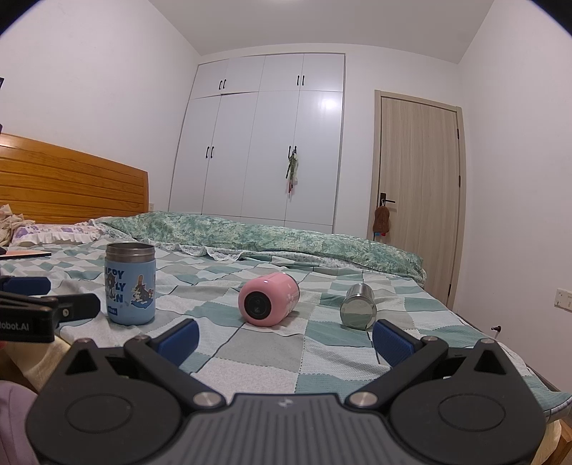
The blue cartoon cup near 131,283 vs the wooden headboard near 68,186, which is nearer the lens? the blue cartoon cup
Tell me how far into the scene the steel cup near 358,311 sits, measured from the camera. about 43.6 centimeters
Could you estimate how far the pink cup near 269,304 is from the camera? about 40.7 centimeters
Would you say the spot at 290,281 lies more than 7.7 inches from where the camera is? yes
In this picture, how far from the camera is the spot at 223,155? about 252.4 centimeters
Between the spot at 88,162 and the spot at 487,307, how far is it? about 318.7 centimeters
